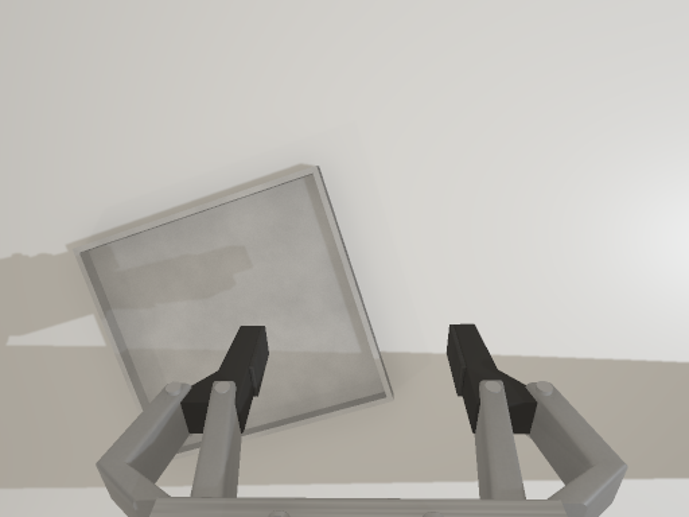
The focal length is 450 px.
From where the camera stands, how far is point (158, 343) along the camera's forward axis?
0.309m

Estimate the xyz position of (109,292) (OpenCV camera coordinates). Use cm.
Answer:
(-16.0, 2.3, 30.6)

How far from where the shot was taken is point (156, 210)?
298mm

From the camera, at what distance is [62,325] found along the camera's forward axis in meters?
0.316

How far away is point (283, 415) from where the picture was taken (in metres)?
0.310

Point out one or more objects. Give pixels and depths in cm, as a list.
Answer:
- tray [230,280]: 29.8 cm

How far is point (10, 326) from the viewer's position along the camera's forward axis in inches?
12.59

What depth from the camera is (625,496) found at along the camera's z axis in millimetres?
302

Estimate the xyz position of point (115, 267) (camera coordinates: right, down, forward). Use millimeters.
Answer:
(-155, 6, 303)

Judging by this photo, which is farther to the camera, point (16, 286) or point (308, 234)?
point (16, 286)

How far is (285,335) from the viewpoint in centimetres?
30.1

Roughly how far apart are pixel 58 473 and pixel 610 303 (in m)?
0.406

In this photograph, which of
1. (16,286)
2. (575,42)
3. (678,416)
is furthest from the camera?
(16,286)

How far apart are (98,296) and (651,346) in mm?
361

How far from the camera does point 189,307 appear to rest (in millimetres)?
303

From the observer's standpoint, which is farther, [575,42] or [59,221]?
[59,221]

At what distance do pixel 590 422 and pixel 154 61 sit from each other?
1.199 feet

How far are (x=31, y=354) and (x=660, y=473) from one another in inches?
17.32
